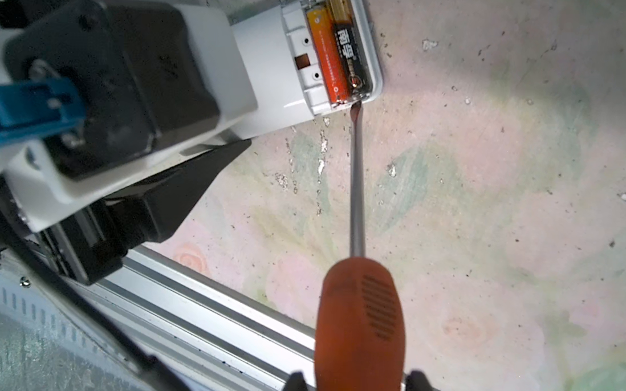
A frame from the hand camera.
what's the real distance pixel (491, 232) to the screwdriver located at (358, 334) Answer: Around 14.2 centimetres.
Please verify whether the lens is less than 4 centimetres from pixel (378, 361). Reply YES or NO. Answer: NO.
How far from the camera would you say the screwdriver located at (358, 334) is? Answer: Around 8.4 centimetres.
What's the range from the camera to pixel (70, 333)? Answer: Around 36.6 centimetres.
